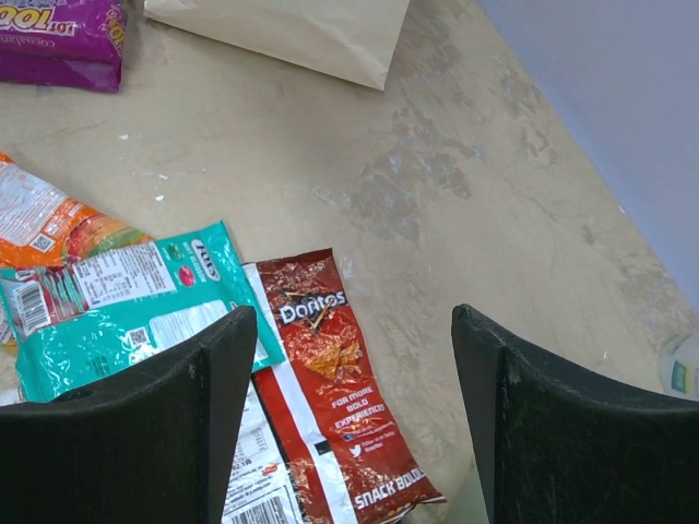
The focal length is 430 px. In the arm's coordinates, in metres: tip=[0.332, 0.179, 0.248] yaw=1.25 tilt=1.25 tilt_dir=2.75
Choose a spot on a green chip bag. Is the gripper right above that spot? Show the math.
Green chip bag: pixel (89, 319)
Spot straight below the gripper: (295, 376)
Gap right in the picture ≈ -0.146 m
Gap up in the picture ≈ 0.030 m
Picture right, in the arm's axes = (cos(yaw), sin(yaw)) = (cos(1.25), sin(1.25)) = (0.315, 0.949)
Picture up, in the arm's axes = (-sin(yaw), cos(yaw)) = (-0.949, 0.315)
Move = gap right × picture right + gap up × picture up = -0.146 × (0.315, 0.949) + 0.030 × (-0.949, 0.315) = (-0.074, -0.129) m
Goal = tip + move = (0.332, 0.179) + (-0.074, -0.129) = (0.258, 0.050) m
Distance to move = √((-0.074)² + (-0.129)²) = 0.149 m
Lined up (within 0.02 m)? 0.149 ≥ 0.02, so no
